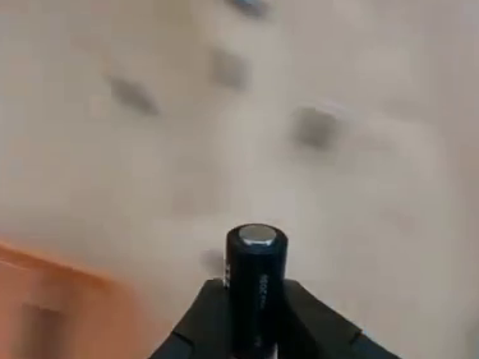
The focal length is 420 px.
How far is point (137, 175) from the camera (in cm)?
27.7
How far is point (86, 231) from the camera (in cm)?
27.2
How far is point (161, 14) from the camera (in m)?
0.296
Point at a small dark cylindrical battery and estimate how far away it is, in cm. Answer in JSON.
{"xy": [257, 240], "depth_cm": 8.5}
